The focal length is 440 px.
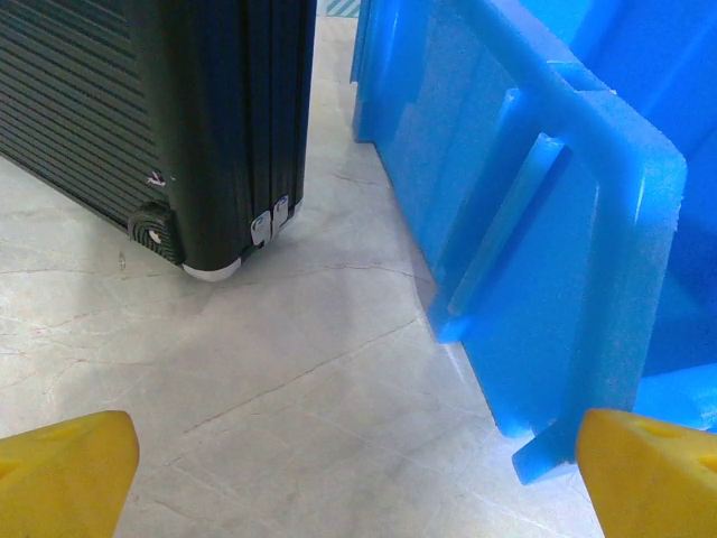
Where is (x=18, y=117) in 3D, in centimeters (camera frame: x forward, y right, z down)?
(15.6, -12.0, -5.5)

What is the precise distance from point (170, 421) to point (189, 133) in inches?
3.68

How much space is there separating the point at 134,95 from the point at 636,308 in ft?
0.42

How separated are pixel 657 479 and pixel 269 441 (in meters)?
0.11

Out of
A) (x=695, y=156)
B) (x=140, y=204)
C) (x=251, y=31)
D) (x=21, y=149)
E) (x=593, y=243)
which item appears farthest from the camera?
(x=695, y=156)

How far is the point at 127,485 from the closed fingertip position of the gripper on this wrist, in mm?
49

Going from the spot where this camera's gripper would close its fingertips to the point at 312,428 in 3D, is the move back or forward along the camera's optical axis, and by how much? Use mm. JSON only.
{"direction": "forward", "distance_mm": 59}

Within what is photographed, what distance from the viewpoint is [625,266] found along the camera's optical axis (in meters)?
0.09

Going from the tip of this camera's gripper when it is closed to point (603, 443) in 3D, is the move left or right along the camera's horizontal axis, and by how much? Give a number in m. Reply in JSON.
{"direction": "right", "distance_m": 0.048}

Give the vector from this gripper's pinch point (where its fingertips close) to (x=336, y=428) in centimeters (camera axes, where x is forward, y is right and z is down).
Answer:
(6.0, -0.6, 2.0)

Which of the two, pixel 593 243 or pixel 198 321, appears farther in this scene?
pixel 198 321

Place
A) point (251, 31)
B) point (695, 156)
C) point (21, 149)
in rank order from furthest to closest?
point (695, 156)
point (21, 149)
point (251, 31)

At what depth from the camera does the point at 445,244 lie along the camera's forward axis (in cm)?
15.5

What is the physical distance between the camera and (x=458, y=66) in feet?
0.47

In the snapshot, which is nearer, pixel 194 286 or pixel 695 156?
pixel 194 286

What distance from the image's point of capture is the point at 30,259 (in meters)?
0.18

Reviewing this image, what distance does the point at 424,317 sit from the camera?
188 mm

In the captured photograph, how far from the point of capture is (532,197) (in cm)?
11.4

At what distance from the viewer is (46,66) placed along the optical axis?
0.13 meters

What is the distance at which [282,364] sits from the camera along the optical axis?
165 millimetres

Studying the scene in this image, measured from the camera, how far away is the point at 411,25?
180mm

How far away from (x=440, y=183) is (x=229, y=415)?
0.382 feet

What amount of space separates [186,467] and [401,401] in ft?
0.25

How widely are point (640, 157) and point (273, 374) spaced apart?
13.0cm

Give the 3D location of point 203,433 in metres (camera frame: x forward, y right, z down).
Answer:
(0.145, -0.049, 0.054)

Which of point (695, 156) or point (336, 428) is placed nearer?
point (336, 428)

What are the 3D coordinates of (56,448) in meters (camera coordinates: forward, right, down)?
(0.073, -0.050, 0.030)
